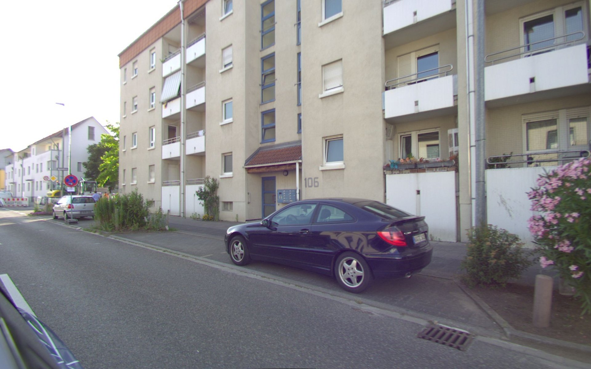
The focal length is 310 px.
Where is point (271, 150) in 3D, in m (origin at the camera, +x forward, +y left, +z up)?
(15.12, 0.98, 1.56)

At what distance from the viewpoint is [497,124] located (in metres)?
9.07

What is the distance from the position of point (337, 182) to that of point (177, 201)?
1199 centimetres

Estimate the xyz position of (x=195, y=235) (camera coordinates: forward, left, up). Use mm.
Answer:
(11607, 3615, -1919)

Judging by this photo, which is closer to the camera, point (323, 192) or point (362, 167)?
point (362, 167)

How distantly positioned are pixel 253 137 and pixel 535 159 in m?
11.2

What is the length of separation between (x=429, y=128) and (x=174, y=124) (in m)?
17.4

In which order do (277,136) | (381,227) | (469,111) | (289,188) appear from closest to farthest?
(381,227) < (469,111) < (289,188) < (277,136)

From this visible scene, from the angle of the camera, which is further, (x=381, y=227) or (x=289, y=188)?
(x=289, y=188)

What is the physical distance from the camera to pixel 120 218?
11.9 metres

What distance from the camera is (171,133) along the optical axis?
24.3 m

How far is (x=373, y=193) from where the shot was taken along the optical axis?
1037 centimetres

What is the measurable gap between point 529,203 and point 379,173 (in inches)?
159

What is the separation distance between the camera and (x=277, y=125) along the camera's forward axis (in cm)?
1492

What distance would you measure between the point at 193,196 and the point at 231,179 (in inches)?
149

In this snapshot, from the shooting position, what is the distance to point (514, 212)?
7803 millimetres

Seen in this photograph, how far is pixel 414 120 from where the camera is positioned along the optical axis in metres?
10.3

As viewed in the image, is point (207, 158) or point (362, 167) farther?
point (207, 158)

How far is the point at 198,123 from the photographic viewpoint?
19.7 metres

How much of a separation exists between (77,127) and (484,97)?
61738mm

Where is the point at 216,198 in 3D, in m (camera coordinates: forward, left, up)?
(16.34, 3.97, -0.77)

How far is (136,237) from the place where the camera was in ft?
37.6

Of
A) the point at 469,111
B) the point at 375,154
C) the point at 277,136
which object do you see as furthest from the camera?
the point at 277,136
